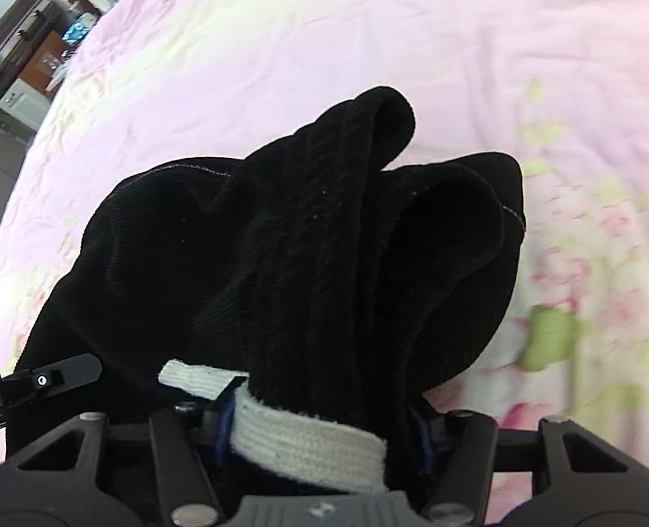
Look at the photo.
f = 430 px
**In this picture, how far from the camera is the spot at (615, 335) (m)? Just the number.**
0.163

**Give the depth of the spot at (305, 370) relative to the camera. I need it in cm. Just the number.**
9.3

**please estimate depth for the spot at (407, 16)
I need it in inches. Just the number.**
12.5

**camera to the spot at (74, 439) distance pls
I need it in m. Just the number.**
0.074

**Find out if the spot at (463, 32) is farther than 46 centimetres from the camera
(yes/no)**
No

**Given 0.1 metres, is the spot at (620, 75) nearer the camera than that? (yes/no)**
No

